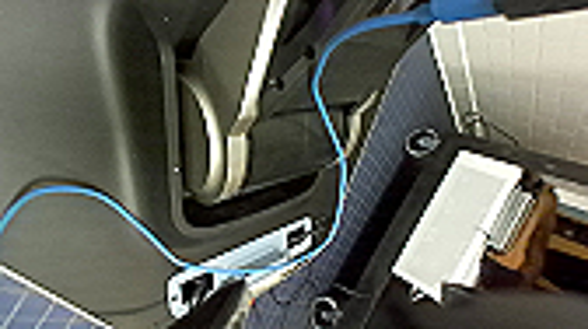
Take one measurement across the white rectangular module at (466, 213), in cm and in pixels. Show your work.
Physical span ≈ 55.1 cm
Edge pixels: (423, 292), (496, 161)
Apparent span = √((496 - 423)² + (292 - 161)²) = 150 px
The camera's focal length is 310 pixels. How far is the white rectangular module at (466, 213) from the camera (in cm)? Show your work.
Distance from the camera = focal length × physical span / apparent span = 310 × 55.1 / 150 = 113.9 cm
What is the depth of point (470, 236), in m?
1.09
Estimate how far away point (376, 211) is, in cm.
144.7
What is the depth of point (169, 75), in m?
0.25
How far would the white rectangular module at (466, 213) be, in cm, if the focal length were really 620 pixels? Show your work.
Distance from the camera = focal length × physical span / apparent span = 620 × 55.1 / 150 = 227.7 cm
